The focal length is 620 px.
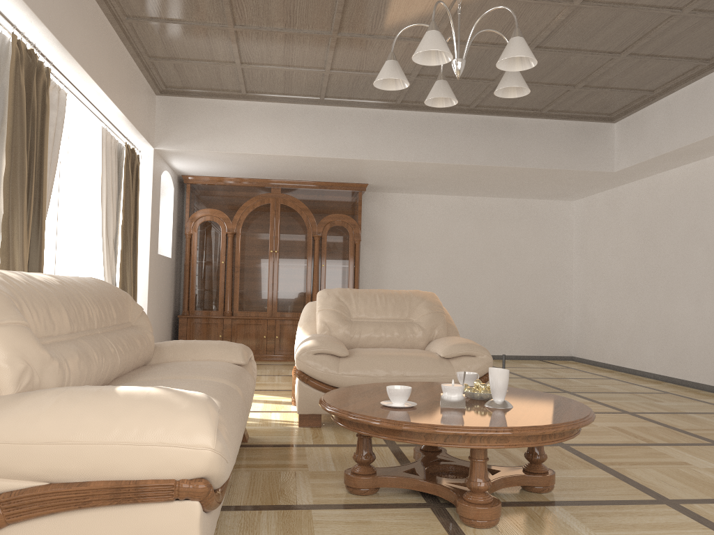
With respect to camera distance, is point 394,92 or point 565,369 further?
point 565,369

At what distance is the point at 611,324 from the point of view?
7830 mm

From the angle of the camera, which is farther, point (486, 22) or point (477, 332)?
point (477, 332)

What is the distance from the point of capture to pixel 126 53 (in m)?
5.17

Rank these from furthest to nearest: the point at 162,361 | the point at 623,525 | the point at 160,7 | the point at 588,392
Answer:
1. the point at 588,392
2. the point at 160,7
3. the point at 162,361
4. the point at 623,525

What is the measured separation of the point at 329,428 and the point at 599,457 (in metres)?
1.58

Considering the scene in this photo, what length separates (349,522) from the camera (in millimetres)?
2283

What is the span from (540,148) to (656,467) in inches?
173

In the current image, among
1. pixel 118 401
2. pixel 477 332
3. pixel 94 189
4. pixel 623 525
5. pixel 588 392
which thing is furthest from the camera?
pixel 477 332

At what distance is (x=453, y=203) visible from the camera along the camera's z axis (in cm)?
875

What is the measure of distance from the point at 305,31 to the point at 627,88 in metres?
3.21

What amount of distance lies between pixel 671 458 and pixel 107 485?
9.82 feet

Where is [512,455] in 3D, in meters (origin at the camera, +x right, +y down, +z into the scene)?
(0.83, 1.01, 3.31)

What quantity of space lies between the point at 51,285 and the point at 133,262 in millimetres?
3804

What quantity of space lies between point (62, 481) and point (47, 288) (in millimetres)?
929

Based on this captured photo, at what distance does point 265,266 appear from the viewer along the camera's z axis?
7844 millimetres

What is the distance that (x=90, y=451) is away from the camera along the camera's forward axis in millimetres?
1535

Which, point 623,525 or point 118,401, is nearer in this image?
point 118,401

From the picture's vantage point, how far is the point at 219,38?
5.02m

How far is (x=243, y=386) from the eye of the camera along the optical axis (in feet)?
9.18

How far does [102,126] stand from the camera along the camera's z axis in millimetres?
5532

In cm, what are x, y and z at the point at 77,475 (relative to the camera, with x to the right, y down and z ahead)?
(-69, 52, 154)

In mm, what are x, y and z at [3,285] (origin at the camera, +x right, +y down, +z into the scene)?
(-1096, 55, 1915)
